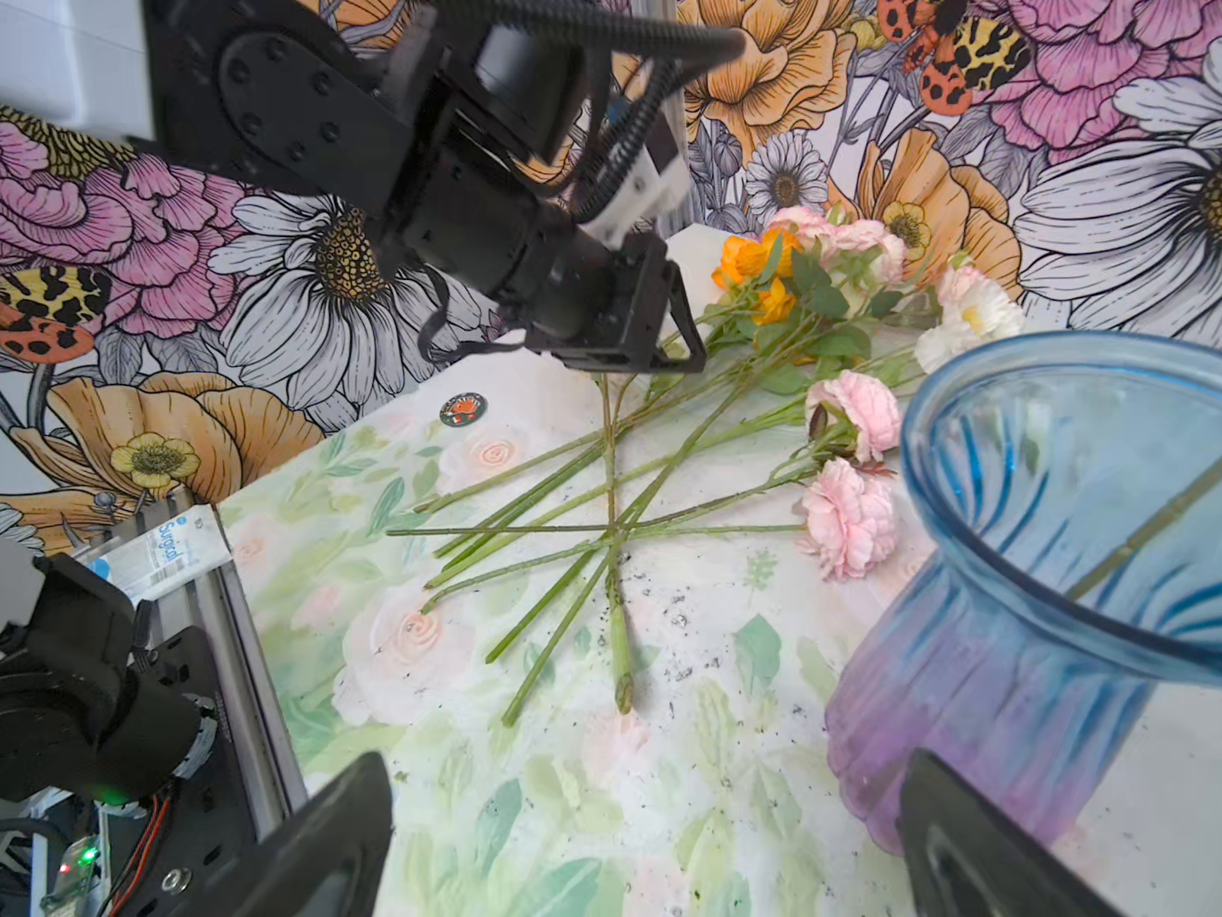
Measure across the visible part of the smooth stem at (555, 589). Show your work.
Real span ≈ 10.8 cm
Edge pixels: (486, 661), (594, 550)
Span in pixels = √((594 − 486)² + (661 − 550)²) = 155 px
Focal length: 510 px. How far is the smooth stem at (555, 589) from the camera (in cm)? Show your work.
Distance from the camera = focal length × real span ÷ span in pixels = 510 × 10.8 ÷ 155 = 35.5 cm
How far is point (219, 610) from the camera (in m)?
0.432
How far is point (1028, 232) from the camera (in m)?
0.498
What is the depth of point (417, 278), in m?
0.617
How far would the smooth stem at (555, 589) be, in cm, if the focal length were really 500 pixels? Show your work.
Distance from the camera = focal length × real span ÷ span in pixels = 500 × 10.8 ÷ 155 = 34.8 cm
